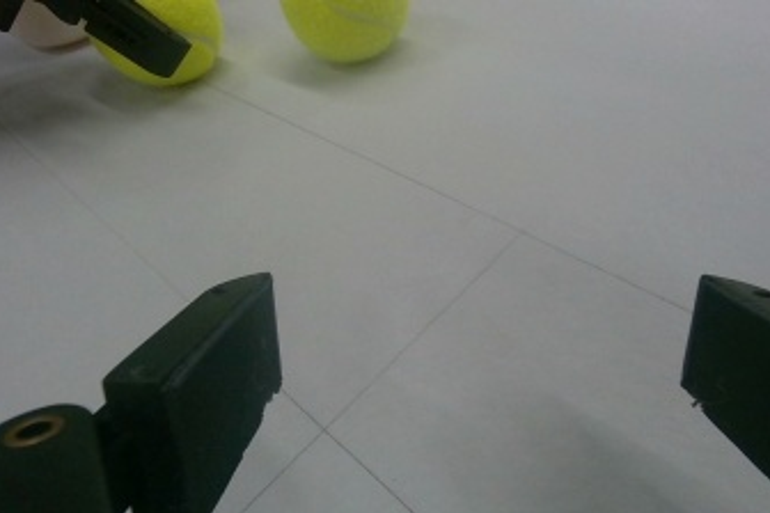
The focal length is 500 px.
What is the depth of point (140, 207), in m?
0.214
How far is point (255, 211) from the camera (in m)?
0.203
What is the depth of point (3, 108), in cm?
28.9
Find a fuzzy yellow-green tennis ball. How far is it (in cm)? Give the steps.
Pixel: (349, 28)
Edge pixels: (296, 32), (397, 32)
Size in pixels = 397 - 296 = 101 px
Physical size ≈ 5.0 cm
Depth = focal length * physical size / size in pixels = 500 * 5.0 / 101 = 24.8 cm
